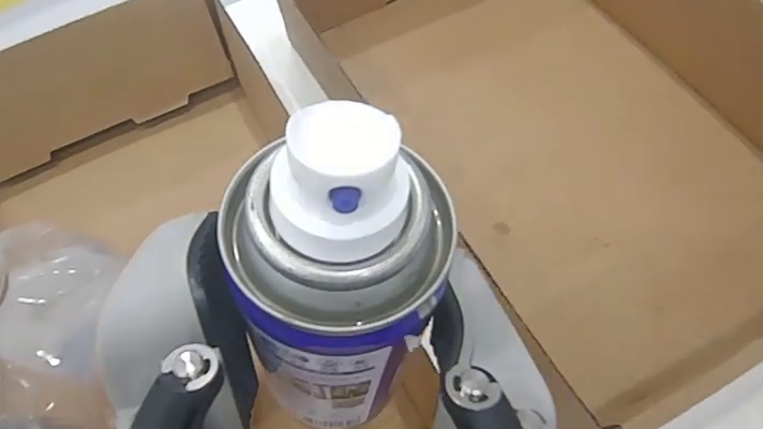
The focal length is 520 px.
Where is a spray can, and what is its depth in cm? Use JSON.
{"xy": [337, 230], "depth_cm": 8.8}
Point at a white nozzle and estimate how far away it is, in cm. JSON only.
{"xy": [337, 182], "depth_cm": 8.3}
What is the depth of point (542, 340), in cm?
25.4
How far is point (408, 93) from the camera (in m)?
0.33
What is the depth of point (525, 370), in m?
0.10
